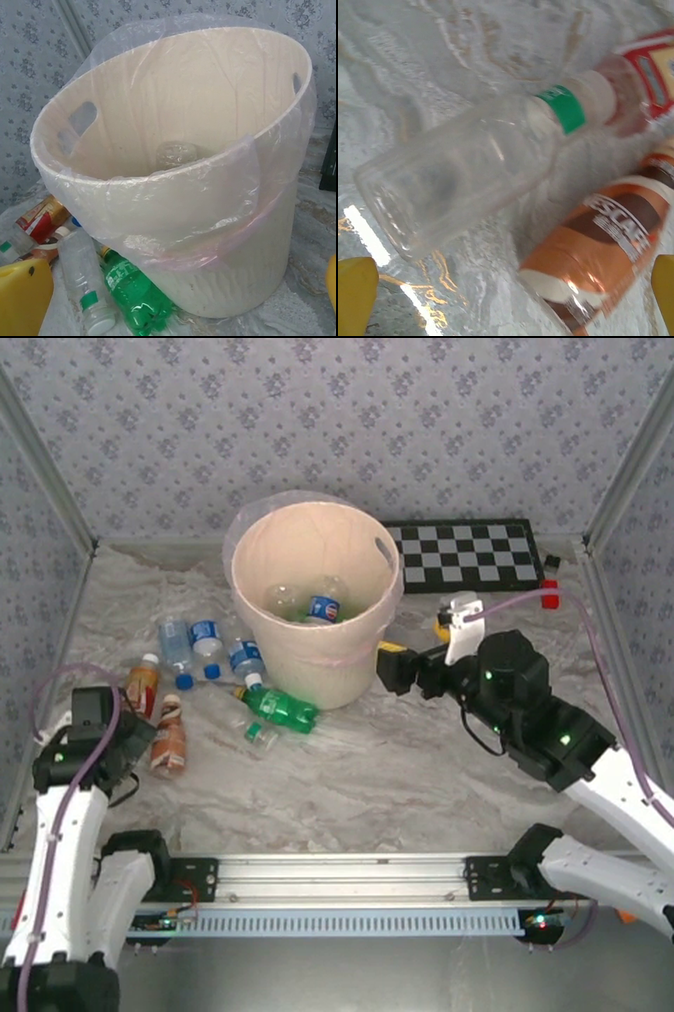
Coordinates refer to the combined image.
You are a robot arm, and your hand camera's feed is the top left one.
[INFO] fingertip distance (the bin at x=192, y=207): 8.6 centimetres
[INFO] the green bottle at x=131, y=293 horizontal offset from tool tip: left by 7.4 centimetres
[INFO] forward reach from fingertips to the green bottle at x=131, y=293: 19.7 centimetres
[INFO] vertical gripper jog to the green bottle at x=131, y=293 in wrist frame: down by 24.7 centimetres
